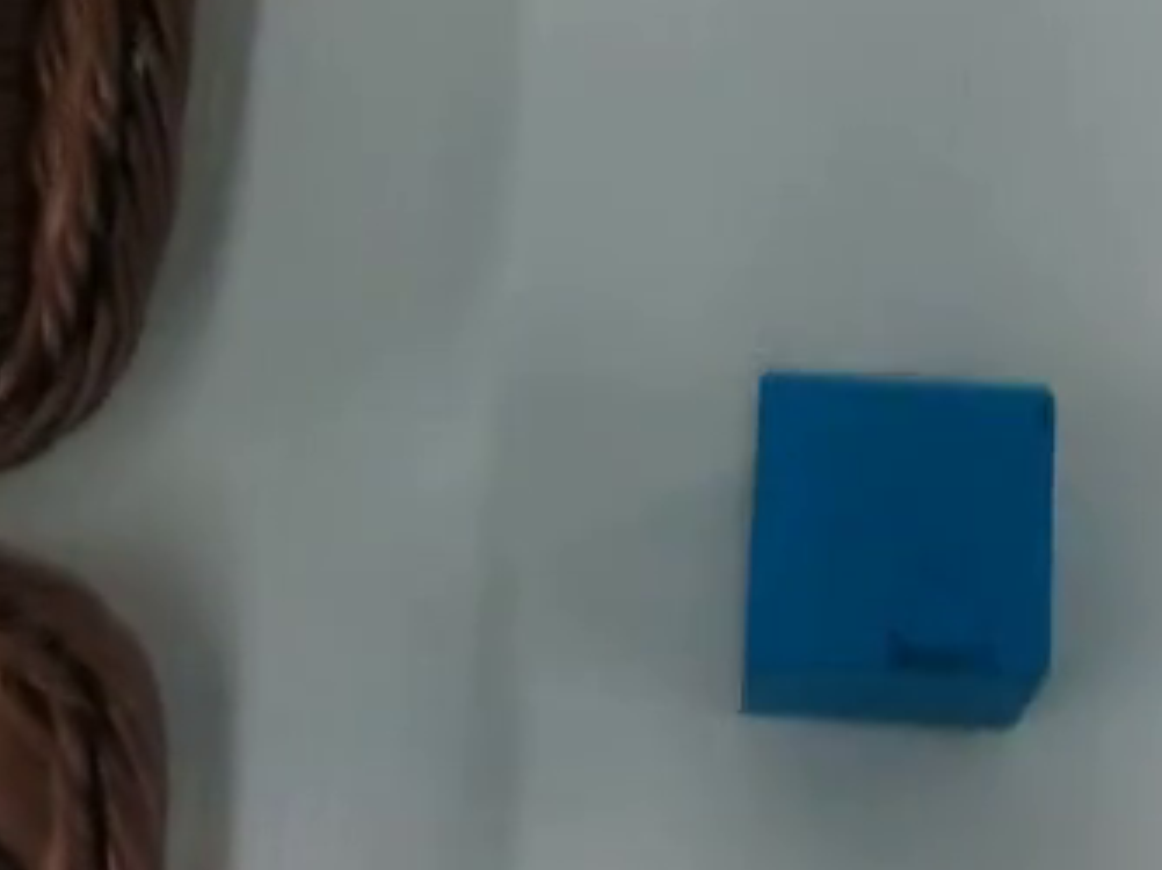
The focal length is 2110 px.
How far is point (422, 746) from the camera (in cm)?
38.5
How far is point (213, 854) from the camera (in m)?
0.381
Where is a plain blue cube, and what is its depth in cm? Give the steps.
Location: (899, 520)
Opposite edges: (893, 723), (910, 382)
Size in the image = sqrt((910 - 893)^2 + (723 - 382)^2) = 341 px
True size: about 6.1 cm
Depth = focal length * true size / size in the image = 2110 * 6.1 / 341 = 37.7 cm
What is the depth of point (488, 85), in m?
0.421
